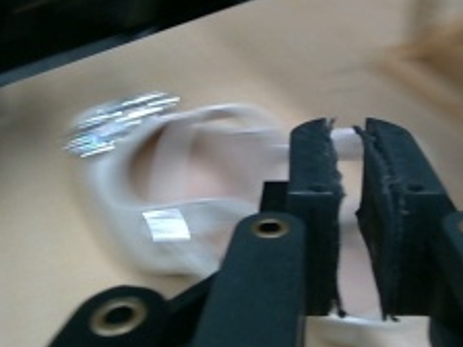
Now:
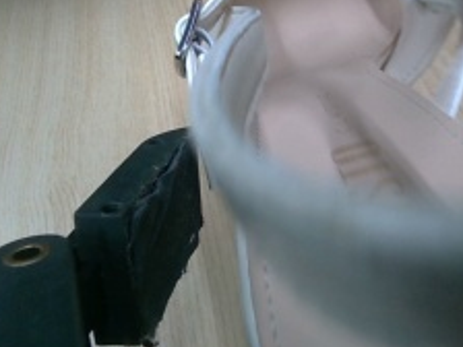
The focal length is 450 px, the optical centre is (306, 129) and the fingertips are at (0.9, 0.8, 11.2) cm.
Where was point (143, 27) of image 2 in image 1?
[55, 224]
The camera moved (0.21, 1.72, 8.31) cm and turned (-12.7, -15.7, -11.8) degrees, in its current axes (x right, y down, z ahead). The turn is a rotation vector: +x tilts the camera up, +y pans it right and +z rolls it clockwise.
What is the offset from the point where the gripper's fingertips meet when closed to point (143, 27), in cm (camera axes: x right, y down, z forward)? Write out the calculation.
Match in image 1: (55, 224)
Lens distortion: small
Corrected for the turn = (55, 224) rotated by (12.7, 15.7, 11.8) degrees = (197, 83)
Parallax in y = 83 - 27 = 56 px
Pixels from centre = 83 - 129 = -46 px
Depth = (focal length · move down - pixels from centre · move ahead) / parallax = (450 · 1.72 - (-46) · 8.31) / 56 = (774 - (-382.26)) / 56 = 1156.26 / 56 = 20.6 cm
Right of the camera = (x - centre x) · depth / focal length = (143 - 306) · 20.6 / 450 = -7.5 cm
Down from the camera = (y - centre y) · depth / focal length = (27 - 129) · 20.6 / 450 = -4.7 cm
Offset = (right, down, depth) - fingertips = (-7.5, -4.7, 20.6) - (0.9, 0.8, 11.2) = (-8.4, -5.5, 9.4) cm
Between the fingers? no
